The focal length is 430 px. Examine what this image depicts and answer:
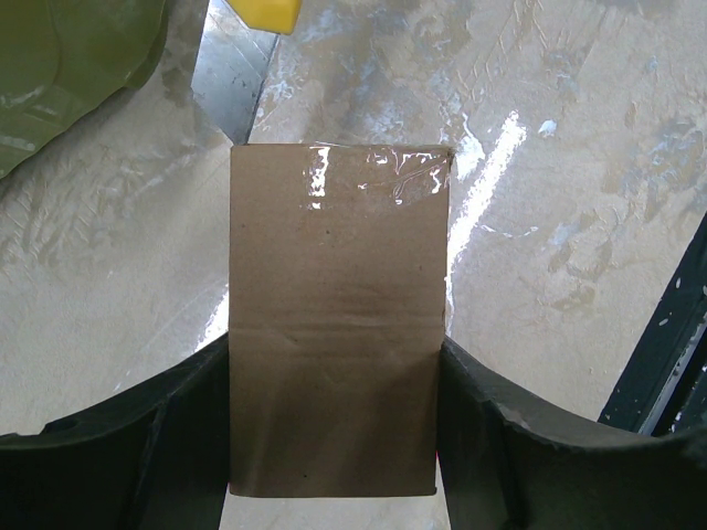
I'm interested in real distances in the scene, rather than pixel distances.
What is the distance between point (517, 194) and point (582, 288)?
6.6 cm

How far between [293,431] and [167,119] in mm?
177

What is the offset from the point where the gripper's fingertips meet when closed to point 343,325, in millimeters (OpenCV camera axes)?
(3, -8, -27)

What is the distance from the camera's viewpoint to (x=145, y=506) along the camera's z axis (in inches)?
2.91

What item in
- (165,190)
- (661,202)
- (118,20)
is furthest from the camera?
(661,202)

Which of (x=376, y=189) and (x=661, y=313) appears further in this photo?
(x=661, y=313)

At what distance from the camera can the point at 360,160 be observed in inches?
4.65

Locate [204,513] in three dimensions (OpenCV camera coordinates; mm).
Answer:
(-38, 60, 104)

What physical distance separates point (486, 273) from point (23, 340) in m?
0.25

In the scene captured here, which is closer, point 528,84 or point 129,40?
point 129,40

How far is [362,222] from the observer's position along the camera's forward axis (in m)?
0.12

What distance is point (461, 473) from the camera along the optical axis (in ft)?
0.33

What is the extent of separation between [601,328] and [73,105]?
0.29 metres

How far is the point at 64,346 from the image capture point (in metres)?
0.22

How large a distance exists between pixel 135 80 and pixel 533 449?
0.22 m

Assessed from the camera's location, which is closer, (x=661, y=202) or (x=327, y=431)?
(x=327, y=431)

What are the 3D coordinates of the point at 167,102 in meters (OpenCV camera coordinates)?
(-0.100, -0.086, 0.220)

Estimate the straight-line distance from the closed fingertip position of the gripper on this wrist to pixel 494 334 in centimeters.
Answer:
12.6

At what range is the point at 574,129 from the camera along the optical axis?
0.784 ft

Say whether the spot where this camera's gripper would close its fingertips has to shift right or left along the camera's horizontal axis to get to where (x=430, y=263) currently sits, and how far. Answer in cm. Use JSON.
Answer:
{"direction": "right", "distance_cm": 2.8}

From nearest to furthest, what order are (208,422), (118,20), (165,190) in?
(208,422)
(118,20)
(165,190)

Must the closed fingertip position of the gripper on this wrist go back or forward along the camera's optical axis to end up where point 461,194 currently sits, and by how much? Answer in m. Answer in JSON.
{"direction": "forward", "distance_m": 0.087}

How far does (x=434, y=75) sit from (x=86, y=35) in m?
0.16

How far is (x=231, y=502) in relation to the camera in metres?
0.23

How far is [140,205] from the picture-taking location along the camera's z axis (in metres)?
0.22

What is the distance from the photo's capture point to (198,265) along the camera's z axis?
22.6 cm

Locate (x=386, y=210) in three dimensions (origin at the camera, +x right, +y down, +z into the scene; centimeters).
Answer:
(0.7, -1.6, 12.0)
